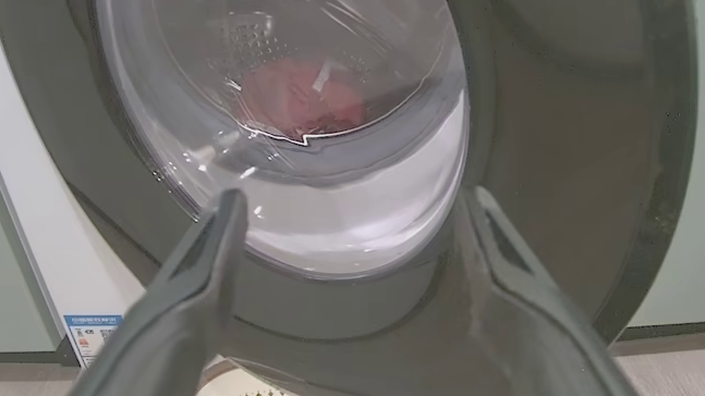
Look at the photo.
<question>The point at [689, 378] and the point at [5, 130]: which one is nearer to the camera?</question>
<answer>The point at [5, 130].</answer>
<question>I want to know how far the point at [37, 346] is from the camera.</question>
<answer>68.9 cm from the camera.</answer>
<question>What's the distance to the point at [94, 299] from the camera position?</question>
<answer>About 63.2 cm from the camera.</answer>
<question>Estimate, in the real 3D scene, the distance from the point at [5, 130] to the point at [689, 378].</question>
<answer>86.6 cm or so.</answer>
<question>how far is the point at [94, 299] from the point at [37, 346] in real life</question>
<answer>I get 12.9 cm.</answer>
